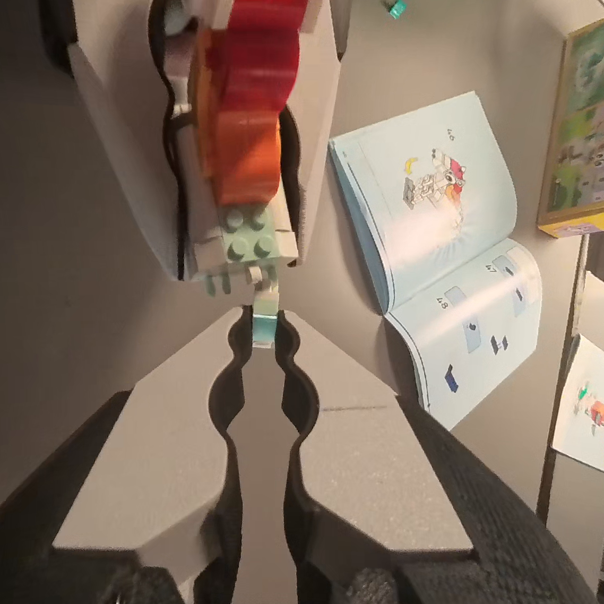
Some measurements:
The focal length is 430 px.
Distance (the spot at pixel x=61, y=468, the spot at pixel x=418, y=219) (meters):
0.298
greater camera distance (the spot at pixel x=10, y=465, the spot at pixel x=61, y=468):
spot at pixel x=10, y=465
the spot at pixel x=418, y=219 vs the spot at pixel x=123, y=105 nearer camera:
spot at pixel x=123, y=105
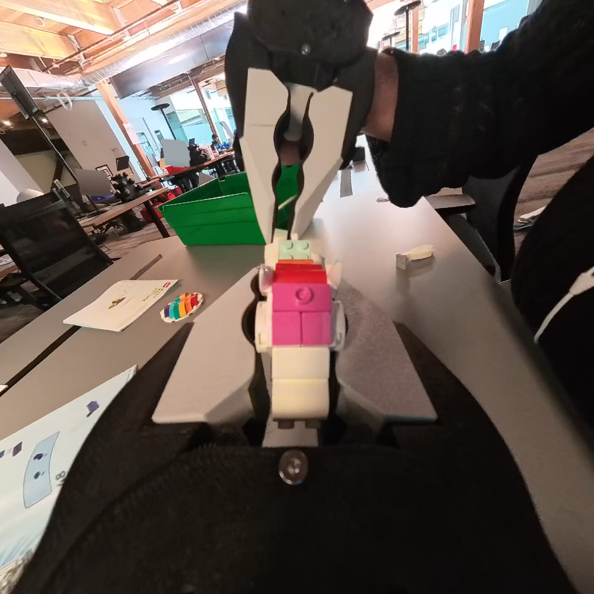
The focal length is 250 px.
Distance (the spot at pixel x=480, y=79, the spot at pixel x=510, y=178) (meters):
0.508
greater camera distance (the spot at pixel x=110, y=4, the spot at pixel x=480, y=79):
spot at pixel x=110, y=4
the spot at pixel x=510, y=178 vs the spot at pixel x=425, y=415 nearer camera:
spot at pixel x=425, y=415
